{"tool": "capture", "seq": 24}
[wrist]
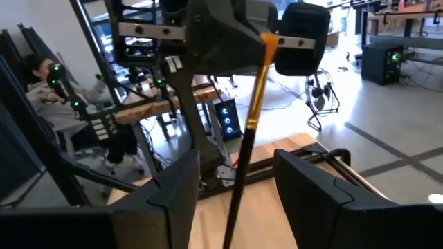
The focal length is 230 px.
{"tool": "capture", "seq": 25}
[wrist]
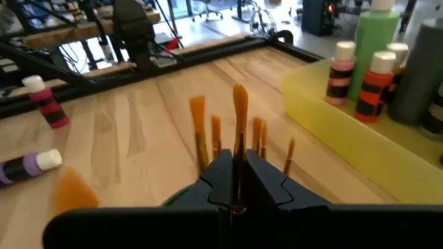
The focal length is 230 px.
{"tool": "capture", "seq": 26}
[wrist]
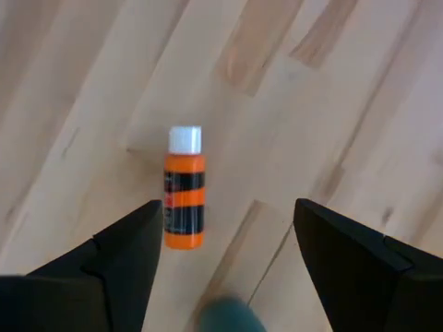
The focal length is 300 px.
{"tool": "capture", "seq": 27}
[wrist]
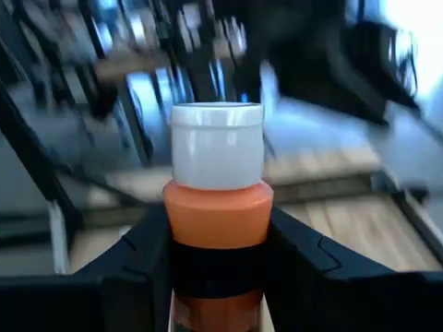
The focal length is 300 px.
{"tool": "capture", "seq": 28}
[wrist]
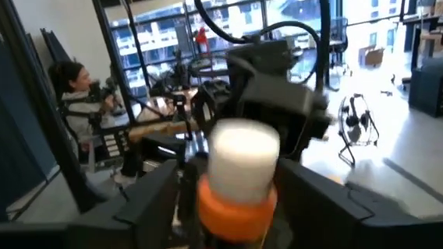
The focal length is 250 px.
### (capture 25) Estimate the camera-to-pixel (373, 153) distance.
0.24 metres.

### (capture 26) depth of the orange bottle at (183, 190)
0.23 metres.

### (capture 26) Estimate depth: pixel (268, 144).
0.27 metres.

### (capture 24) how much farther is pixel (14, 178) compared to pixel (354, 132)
0.36 metres.

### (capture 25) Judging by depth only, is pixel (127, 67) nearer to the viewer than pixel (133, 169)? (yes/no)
No.

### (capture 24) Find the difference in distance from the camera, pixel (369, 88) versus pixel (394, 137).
1.01 metres.

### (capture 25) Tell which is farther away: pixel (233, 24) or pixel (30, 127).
Pixel (233, 24).

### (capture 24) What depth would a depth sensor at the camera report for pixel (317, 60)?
0.22 metres.

